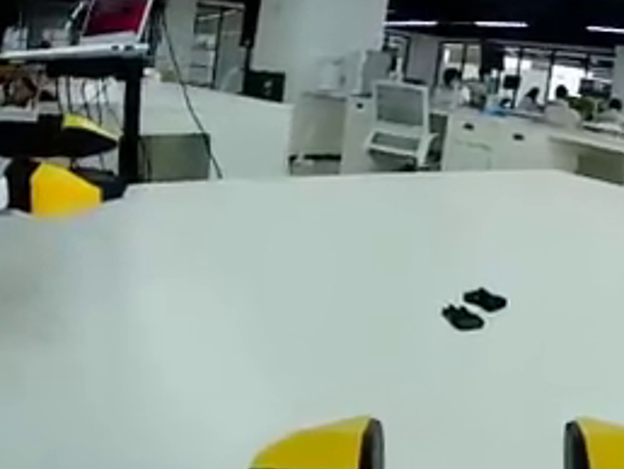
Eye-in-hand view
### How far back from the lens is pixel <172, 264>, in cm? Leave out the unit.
42.2

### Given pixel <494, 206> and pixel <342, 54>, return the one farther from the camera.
pixel <342, 54>

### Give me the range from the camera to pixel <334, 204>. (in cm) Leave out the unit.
64.7

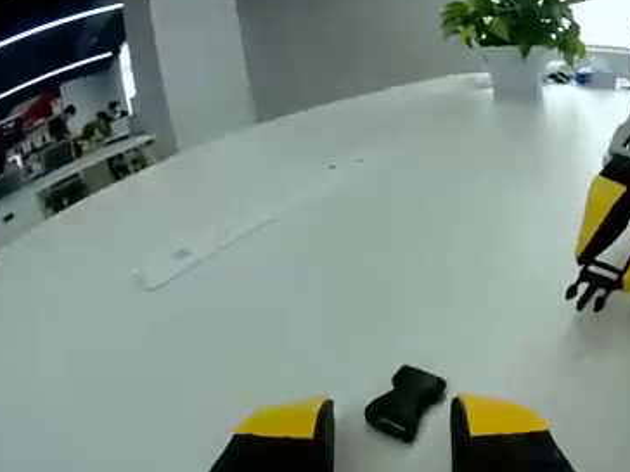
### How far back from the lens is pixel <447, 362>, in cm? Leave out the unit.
13.5

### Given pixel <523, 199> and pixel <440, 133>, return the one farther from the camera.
pixel <440, 133>

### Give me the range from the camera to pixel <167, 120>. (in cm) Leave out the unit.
233.9

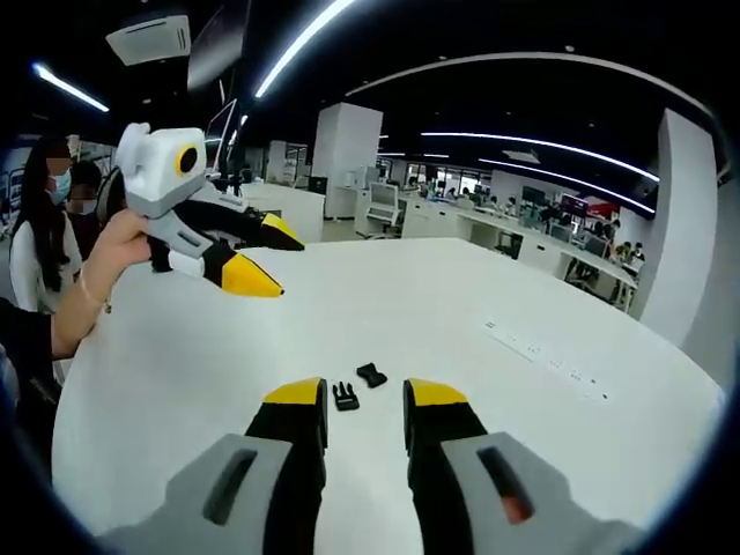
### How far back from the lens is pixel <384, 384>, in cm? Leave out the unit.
22.9

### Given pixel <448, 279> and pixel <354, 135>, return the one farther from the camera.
pixel <354, 135>

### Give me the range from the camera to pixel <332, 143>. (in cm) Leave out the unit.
423.0

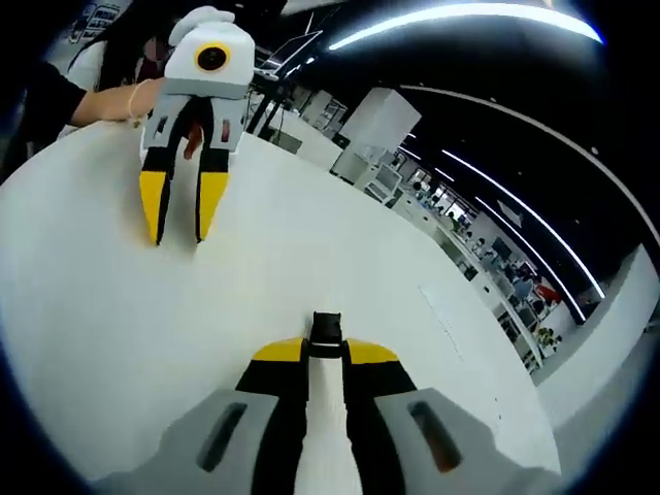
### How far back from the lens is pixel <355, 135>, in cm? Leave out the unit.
427.2

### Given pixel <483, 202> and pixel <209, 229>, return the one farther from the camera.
pixel <483, 202>

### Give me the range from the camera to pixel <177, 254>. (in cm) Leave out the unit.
13.6

